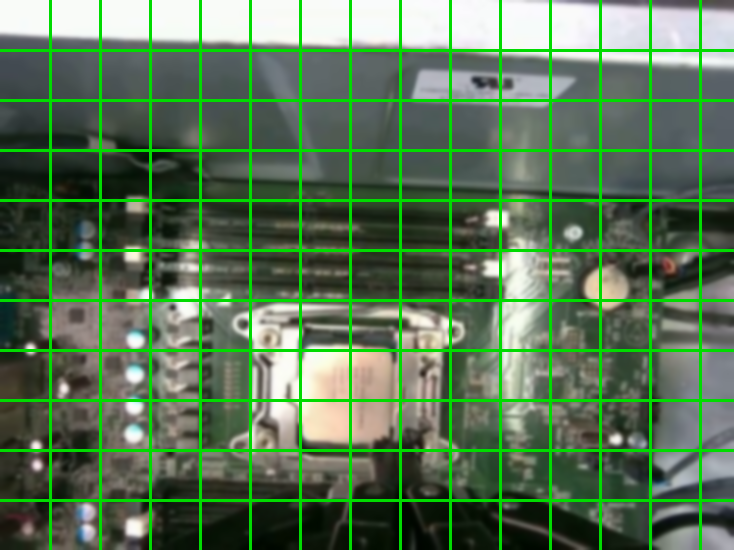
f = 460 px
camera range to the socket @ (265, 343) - 7.8 inches.
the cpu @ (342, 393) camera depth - 7.9 inches.
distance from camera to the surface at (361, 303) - 8.1 inches.
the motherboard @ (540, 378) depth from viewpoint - 8.3 inches.
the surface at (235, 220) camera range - 8.0 inches.
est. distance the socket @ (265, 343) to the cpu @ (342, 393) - 1.6 inches.
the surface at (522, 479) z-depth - 8.3 inches.
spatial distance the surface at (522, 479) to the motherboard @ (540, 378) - 1.9 inches.
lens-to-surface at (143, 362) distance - 8.0 inches.
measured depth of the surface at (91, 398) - 8.1 inches.
